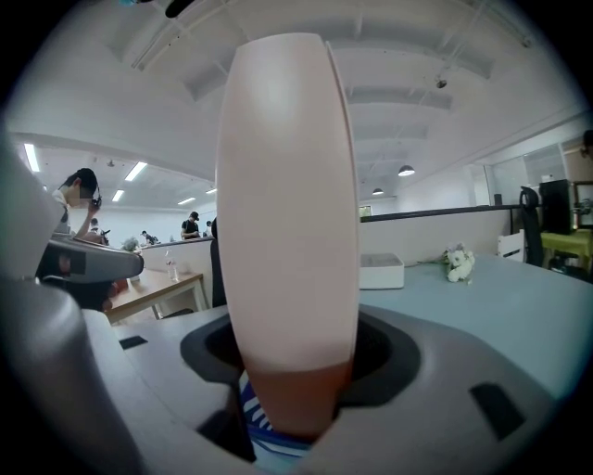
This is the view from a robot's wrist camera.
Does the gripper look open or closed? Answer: It looks at least partly open, with a tall pale object between its parts.
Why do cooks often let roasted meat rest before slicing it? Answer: Resting helps the meat keep more of its juices when it is cut.
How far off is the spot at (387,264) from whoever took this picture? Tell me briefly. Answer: In this image, the depth of the spot at (387,264) is roughly 0.44 m.
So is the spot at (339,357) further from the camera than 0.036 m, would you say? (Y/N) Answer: Y
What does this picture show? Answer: It shows a wide-angle view of a tall, pale object right in front of a grey gripper, in a large white workspace with tables and people in the background.
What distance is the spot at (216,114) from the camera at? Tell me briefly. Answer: From the lens, the spot at (216,114) is about 2.07 m away.
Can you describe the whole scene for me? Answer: A fisheye view shows a tall, pale pinkish object standing upright close to the camera, with grey gripper parts around its lower end. Behind it is a bright white room with a pale blue-green tabletop, a low partition and ceiling lights. A few people can be seen on the left side in the background.
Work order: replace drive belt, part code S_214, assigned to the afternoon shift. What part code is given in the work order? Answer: The part code is S_214.
